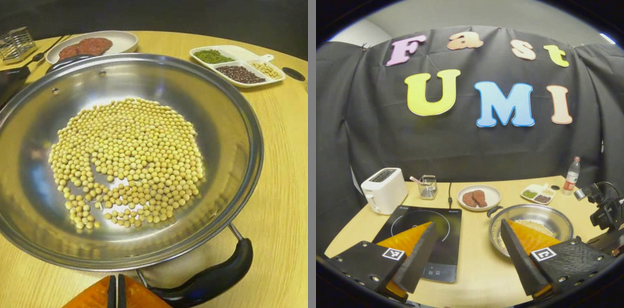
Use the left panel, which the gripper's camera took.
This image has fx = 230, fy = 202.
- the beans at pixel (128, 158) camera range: 22.9 cm.
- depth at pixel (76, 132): 25.1 cm.
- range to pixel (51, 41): 55.9 cm.
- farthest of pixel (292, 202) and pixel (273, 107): Pixel (273, 107).
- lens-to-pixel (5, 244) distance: 17.8 cm.
